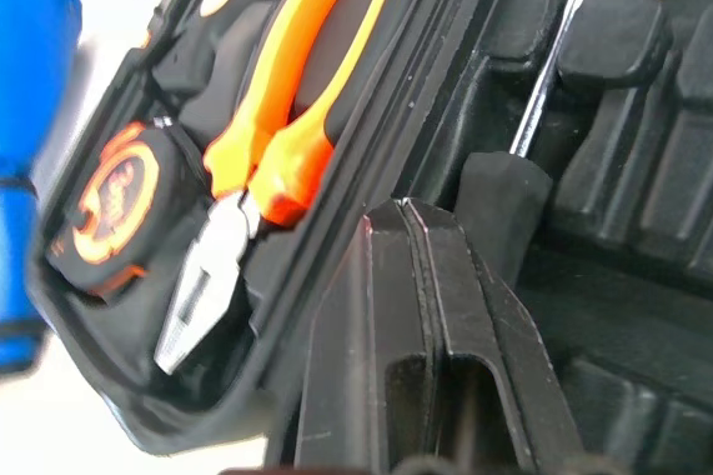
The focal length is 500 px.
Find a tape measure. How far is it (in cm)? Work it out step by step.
Position in the image: (142, 186)
Edge pixels: (74, 284), (174, 138)
Apparent size = sqrt((174 - 74)^2 + (284 - 138)^2) = 177 px
Physical size ≈ 5.3 cm
Distance = focal length * physical size / apparent size = 500 * 5.3 / 177 = 15.0 cm
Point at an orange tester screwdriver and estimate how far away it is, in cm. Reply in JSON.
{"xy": [267, 164], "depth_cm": 11.3}
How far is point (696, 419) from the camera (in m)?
0.064
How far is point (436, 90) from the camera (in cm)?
10.0
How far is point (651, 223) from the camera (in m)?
0.083
